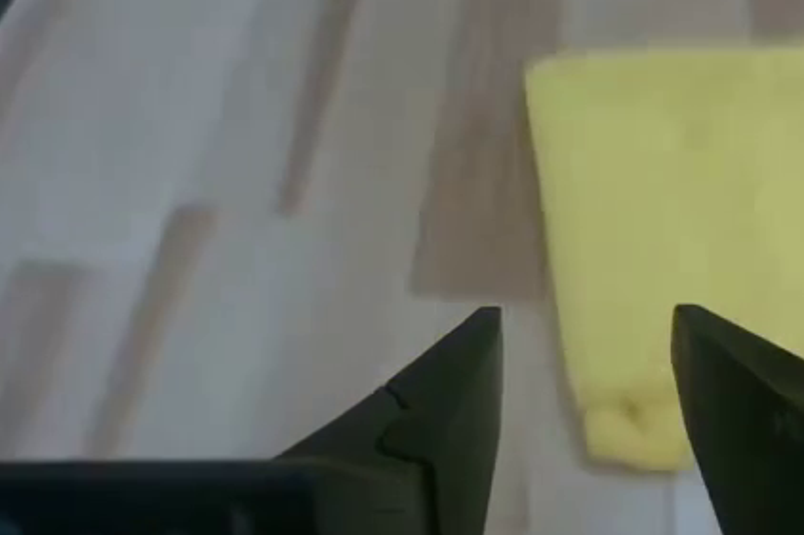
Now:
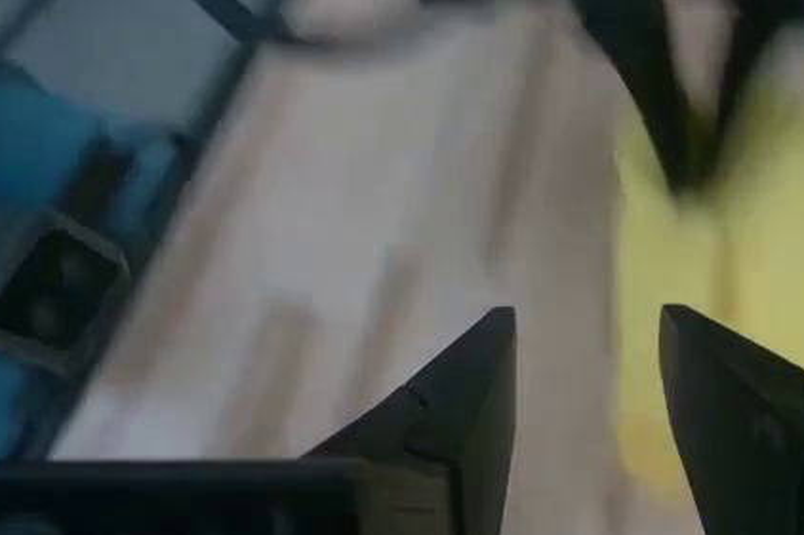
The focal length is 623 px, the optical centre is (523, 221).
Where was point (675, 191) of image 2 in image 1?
moved
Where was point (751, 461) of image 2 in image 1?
on the gripper
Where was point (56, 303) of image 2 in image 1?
out of view
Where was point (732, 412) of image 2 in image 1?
on the gripper
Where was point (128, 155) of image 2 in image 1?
out of view
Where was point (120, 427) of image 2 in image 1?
out of view
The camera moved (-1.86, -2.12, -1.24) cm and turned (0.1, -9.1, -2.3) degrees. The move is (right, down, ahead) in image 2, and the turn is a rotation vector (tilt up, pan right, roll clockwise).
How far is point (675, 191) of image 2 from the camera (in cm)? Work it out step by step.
Match in image 1: it moved, so can't triangulate
Estimated depth ≈ 24.4 cm
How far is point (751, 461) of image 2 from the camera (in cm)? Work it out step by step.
Match in image 1: it moves with the camera, so can't triangulate
Estimated depth ≈ 7.2 cm
